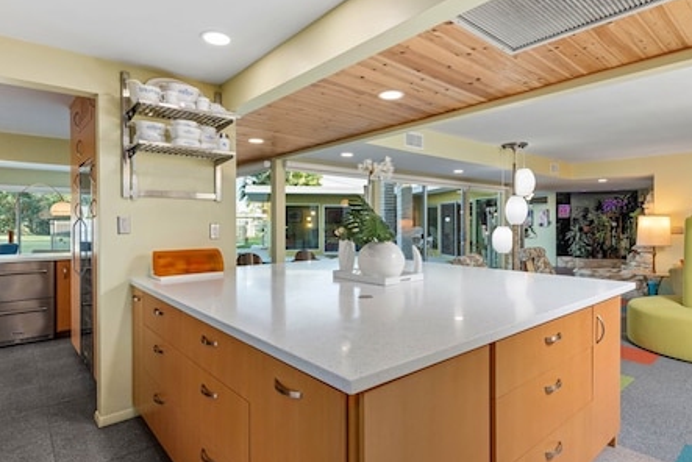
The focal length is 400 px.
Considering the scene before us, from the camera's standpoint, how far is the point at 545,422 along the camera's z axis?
1.61 m

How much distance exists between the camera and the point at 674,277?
5376 mm

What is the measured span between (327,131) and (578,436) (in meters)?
3.33

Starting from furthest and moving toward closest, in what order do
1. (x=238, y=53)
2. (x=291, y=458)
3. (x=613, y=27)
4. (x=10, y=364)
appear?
1. (x=10, y=364)
2. (x=238, y=53)
3. (x=613, y=27)
4. (x=291, y=458)

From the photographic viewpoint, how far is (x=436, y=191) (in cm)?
852

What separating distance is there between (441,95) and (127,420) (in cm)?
315

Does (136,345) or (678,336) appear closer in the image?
(136,345)

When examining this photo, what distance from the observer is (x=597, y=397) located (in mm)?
2001

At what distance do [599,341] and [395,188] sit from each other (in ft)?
17.2

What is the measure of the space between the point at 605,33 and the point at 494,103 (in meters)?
1.08

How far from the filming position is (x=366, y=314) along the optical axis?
5.10 feet

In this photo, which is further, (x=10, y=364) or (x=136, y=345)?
(x=10, y=364)

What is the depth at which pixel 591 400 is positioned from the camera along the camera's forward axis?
76.4 inches

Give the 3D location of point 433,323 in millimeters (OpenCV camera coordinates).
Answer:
(307, 324, 1390)

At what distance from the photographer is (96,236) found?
8.65 feet

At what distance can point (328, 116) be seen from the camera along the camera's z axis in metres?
3.57

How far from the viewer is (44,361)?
12.2 ft

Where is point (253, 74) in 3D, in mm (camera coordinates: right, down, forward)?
(-604, -1035, 2615)

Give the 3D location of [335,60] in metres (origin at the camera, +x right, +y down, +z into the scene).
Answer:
(-0.05, -0.86, 2.00)

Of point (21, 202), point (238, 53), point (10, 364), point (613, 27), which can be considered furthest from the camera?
point (21, 202)

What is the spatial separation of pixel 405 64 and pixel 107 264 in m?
2.28

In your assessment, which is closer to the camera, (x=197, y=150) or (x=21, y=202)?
(x=197, y=150)

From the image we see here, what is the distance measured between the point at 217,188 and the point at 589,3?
2.49 m
